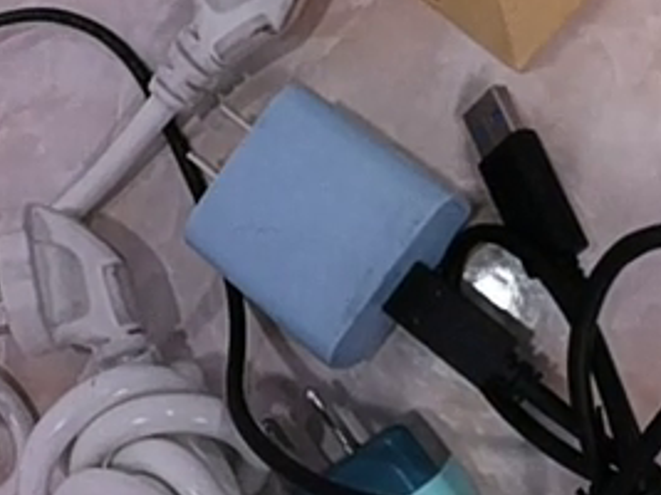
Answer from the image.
Taking the spot at pixel [486, 421] as the reference, the spot at pixel [105, 43] is farther away by 0.03 meters.
The z-distance from the camera to the spot at pixel [471, 429] is 0.19 meters.
Between the spot at pixel [219, 216] and the spot at pixel [102, 70], the greater distance from the camera belongs to the spot at pixel [102, 70].
The spot at pixel [100, 362] lies at roughly 0.19 meters from the camera.
In camera coordinates, the spot at pixel [172, 97] has a depth of 0.20 meters.
The distance from the spot at pixel [102, 70] to the spot at pixel [471, 429] is 0.13 meters.
